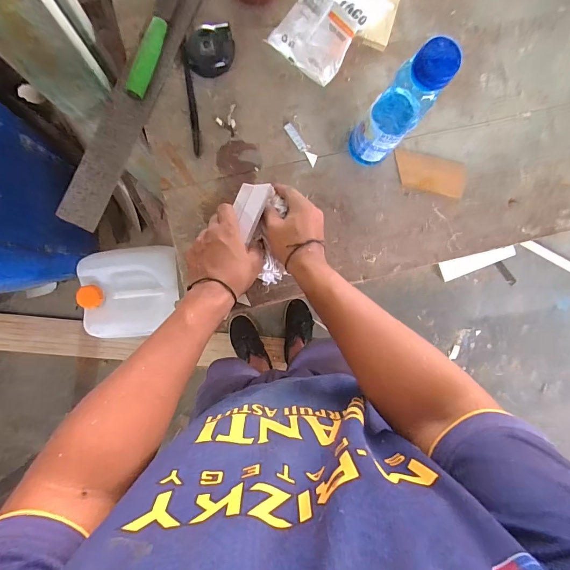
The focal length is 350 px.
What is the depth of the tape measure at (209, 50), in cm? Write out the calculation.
Edges: (208, 23), (208, 78)
Actual size ~ 7.6 cm
Size in the image = 78 - 23 = 55 px
Depth = focal length * actual size / size in the image = 350 * 7.6 / 55 = 48.4 cm
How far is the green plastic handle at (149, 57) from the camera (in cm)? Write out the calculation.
Edges: (161, 18), (133, 95)
Actual size ~ 11.4 cm
Size in the image = sqrt((161 - 133)**2 + (95 - 18)**2) = 82 px
Depth = focal length * actual size / size in the image = 350 * 11.4 / 82 = 48.7 cm
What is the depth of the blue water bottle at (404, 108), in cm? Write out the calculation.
Edges: (452, 38), (357, 162)
Actual size ~ 19.2 cm
Size in the image = sqrt((452 - 357)**2 + (162 - 38)**2) = 156 px
Depth = focal length * actual size / size in the image = 350 * 19.2 / 156 = 43.1 cm
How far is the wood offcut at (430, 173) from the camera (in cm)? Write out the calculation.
Edges: (396, 166), (466, 181)
Actual size ~ 11.0 cm
Size in the image = sqrt((466 - 396)**2 + (181 - 166)**2) = 72 px
Depth = focal length * actual size / size in the image = 350 * 11.0 / 72 = 53.5 cm
